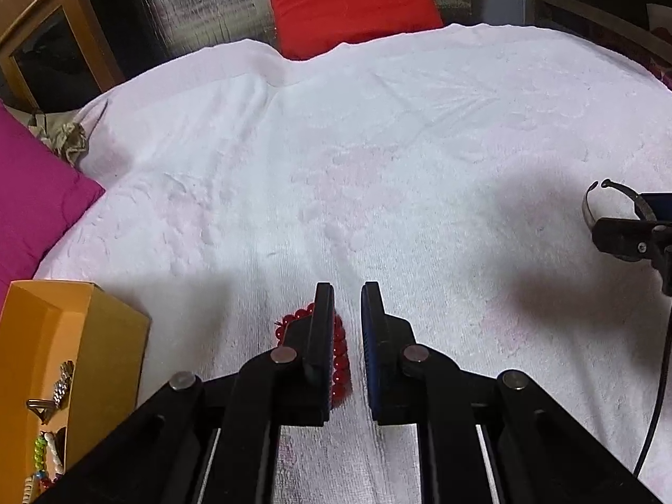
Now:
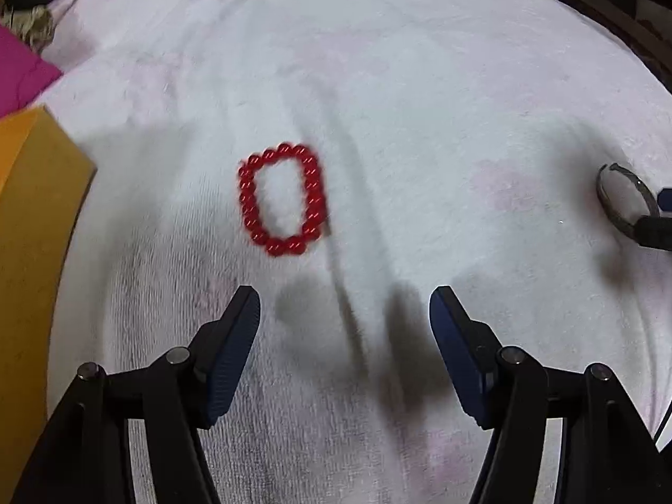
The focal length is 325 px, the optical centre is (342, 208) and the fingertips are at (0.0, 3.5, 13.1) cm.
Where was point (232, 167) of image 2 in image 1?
[269, 325]
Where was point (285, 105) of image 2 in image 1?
[308, 256]
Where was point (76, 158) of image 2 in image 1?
[130, 318]
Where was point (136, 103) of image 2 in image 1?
[176, 248]
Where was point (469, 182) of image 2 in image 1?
[476, 328]
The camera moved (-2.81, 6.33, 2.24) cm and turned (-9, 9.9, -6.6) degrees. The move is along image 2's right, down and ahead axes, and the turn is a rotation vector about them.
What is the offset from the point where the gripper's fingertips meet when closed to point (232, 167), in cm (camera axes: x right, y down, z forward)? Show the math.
Same point in image 1: (269, 325)
Lens distortion: too large to triangulate
Depth ≈ 18.1 cm
Right of the camera ≈ -6.4 cm
Down from the camera ≈ -2.4 cm
Offset = (right, down, depth) − fingertips = (-6.4, -2.4, 18.1) − (0.0, 3.5, 13.1) = (-6.4, -5.9, 5.0) cm
Would the fingertips close on that exact spot? no
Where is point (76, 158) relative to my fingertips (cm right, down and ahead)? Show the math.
Same point in image 1: (130, 318)
Lens distortion: too large to triangulate
Depth ≈ 15.1 cm
Right of the camera ≈ -16.7 cm
Down from the camera ≈ -3.1 cm
Offset = (right, down, depth) − fingertips = (-16.7, -3.1, 15.1) − (0.0, 3.5, 13.1) = (-16.7, -6.6, 2.0) cm
Would the fingertips close on that exact spot? no
